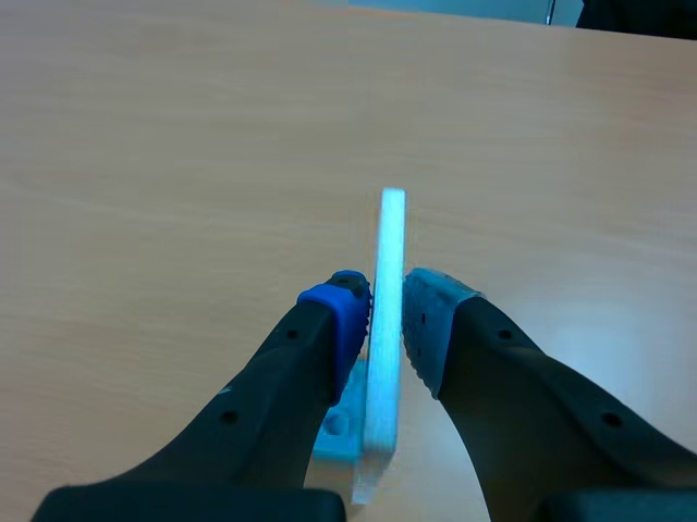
Q: Which is further off, the point at (x=35, y=463) or the point at (x=517, y=231)?
a) the point at (x=35, y=463) b) the point at (x=517, y=231)
A: b
Q: How far back from the lens is the point at (x=649, y=58)?
a) 0.479m b) 0.336m c) 0.236m
A: b
Q: Estimate, in the real 3D scene, the distance from the point at (x=517, y=231) to the point at (x=35, y=463).
a) 0.152m b) 0.227m
A: b
Q: Estimate how far the point at (x=209, y=111) lies from the point at (x=29, y=256) in the physical scene.
a) 0.282m b) 0.134m
A: b
Q: The point at (x=29, y=256) is it farther from camera than the point at (x=209, y=111)?
a) No b) Yes
A: a
